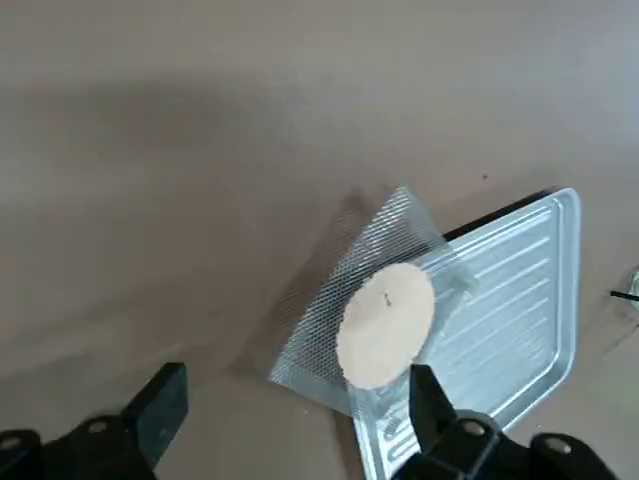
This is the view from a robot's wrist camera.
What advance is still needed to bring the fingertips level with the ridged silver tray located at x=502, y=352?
Something like 176 millimeters.

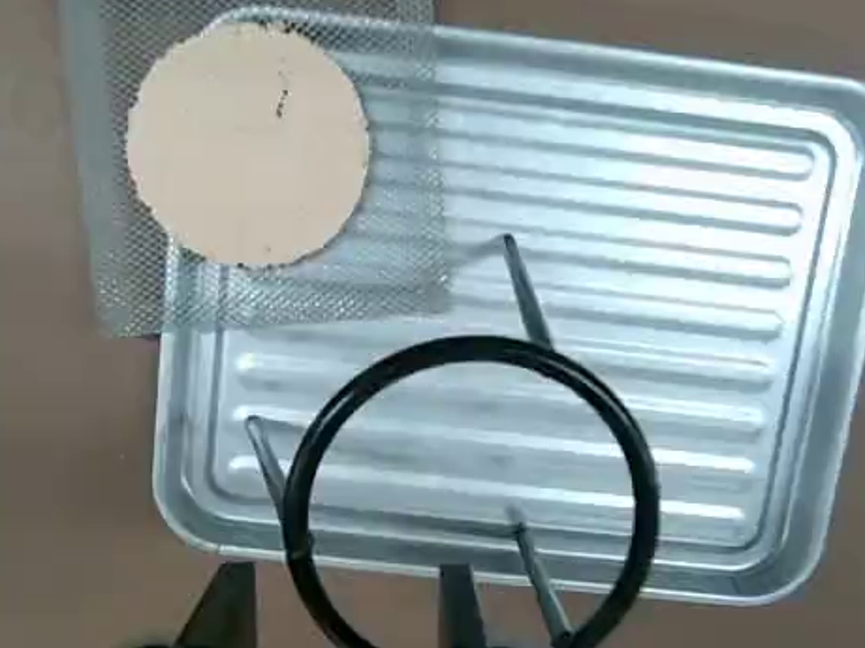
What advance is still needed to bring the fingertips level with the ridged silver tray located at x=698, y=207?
Something like 128 millimeters.

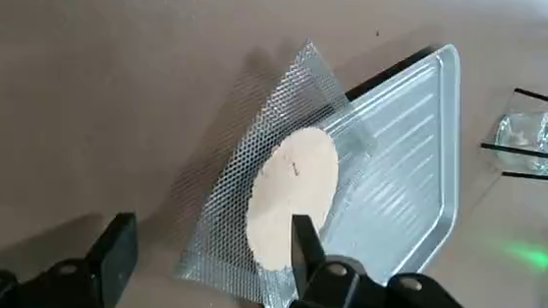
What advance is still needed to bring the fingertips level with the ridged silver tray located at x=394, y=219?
Something like 163 millimeters.

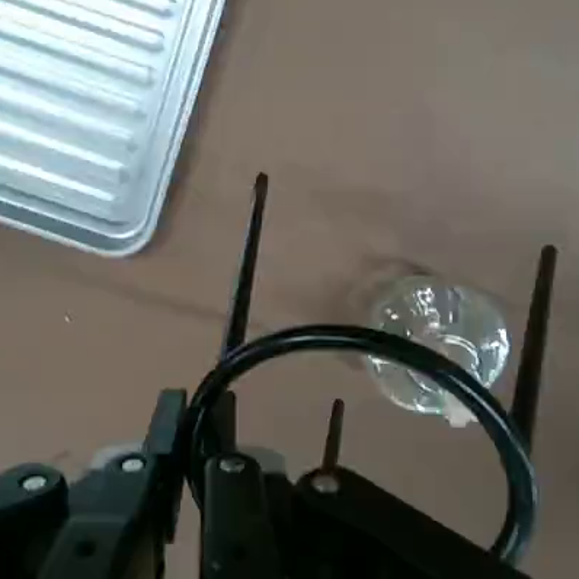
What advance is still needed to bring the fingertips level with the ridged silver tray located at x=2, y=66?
Something like 187 millimeters.

